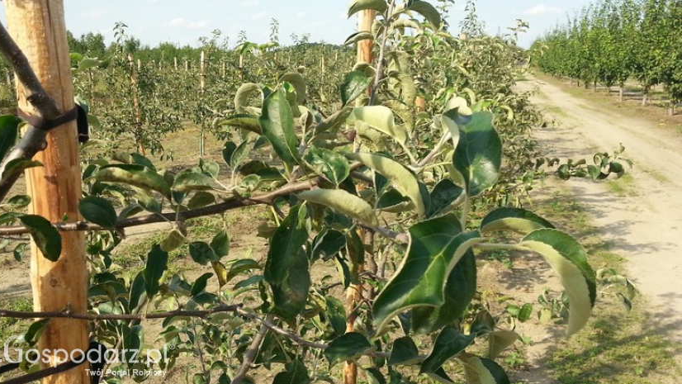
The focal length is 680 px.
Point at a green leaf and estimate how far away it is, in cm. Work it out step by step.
Position in the image: (423, 268)
Endpoints: (376, 332), (460, 223)
Size in pixels = sqrt((460 - 376)^2 + (332 - 223)^2) = 138 px
Real size: about 8.9 cm
Distance from the camera = focal length * real size / size in pixels = 680 * 8.9 / 138 = 43.9 cm
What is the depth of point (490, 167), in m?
0.508
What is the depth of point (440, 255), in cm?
43.9
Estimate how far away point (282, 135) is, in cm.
58.9
